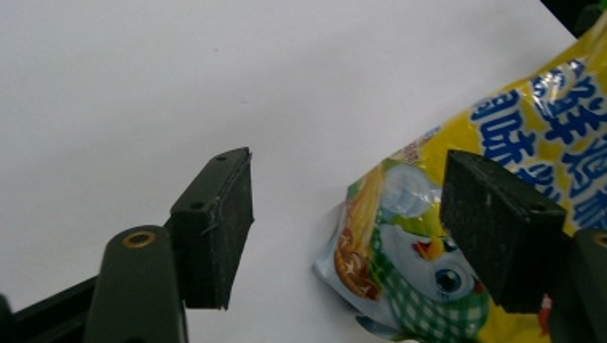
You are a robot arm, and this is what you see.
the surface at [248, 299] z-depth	19.3 cm
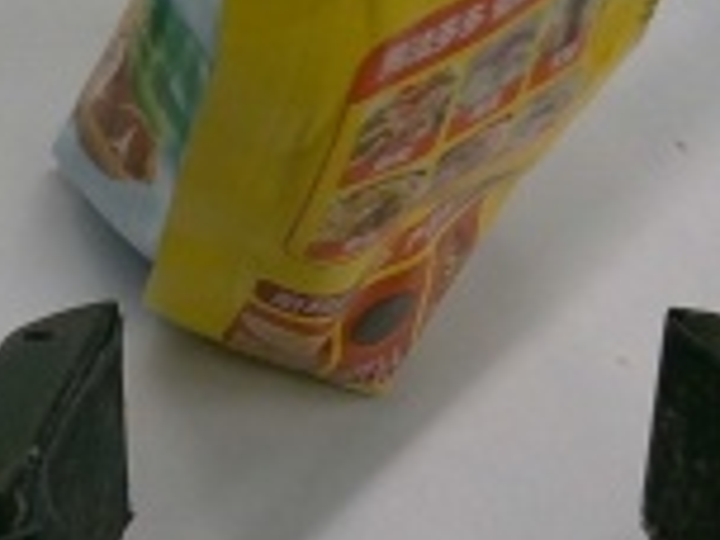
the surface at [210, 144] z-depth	12.1 cm
